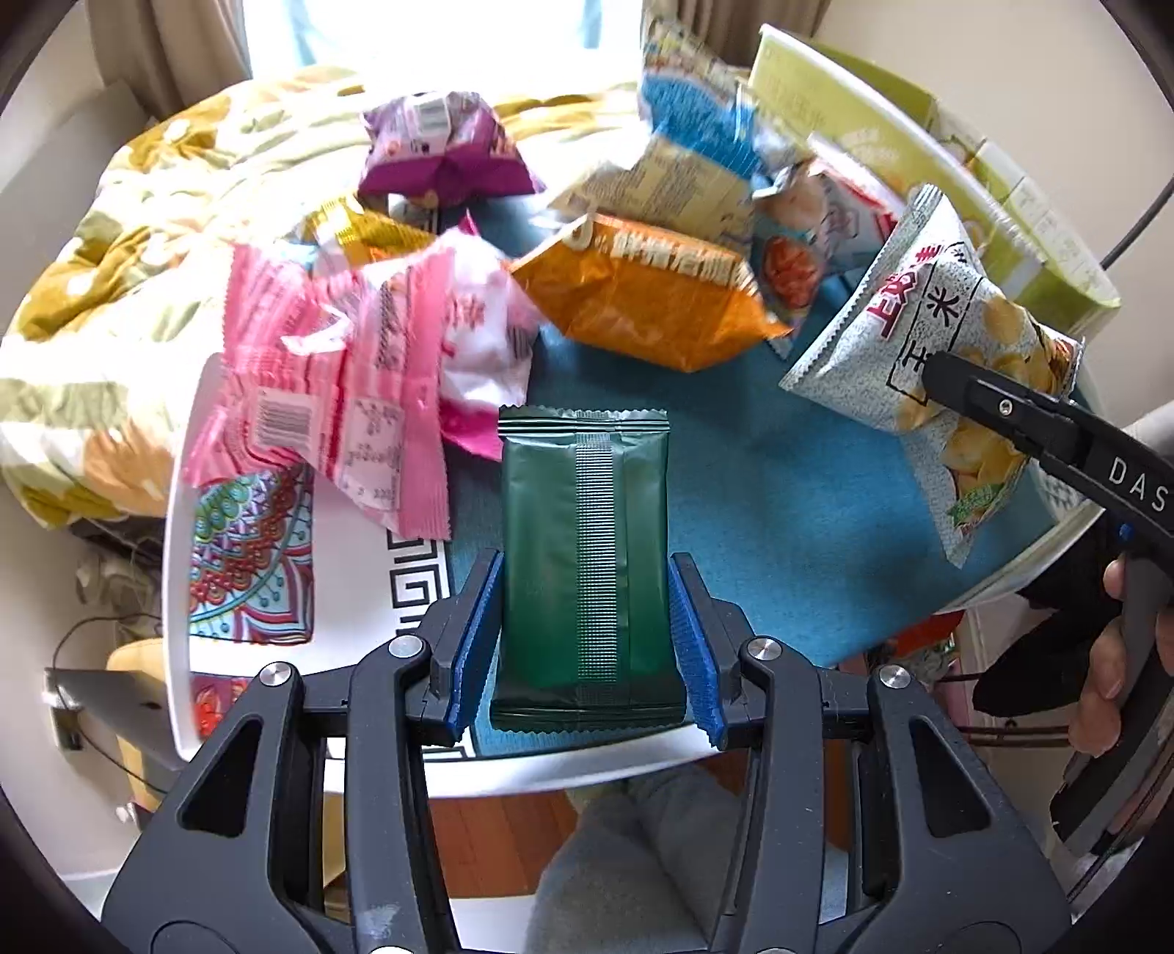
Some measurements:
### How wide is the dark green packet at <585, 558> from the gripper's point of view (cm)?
It's about 4.1 centimetres across.

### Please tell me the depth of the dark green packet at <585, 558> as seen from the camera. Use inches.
It's roughly 4.3 inches from the lens.

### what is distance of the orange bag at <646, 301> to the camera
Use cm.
The camera is 16.5 centimetres from the orange bag at <646, 301>.

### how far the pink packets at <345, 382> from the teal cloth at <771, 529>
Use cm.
About 17.9 centimetres apart.

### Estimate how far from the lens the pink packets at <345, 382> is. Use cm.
About 13.7 centimetres.

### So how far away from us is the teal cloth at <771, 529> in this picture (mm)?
Close to 184 millimetres.

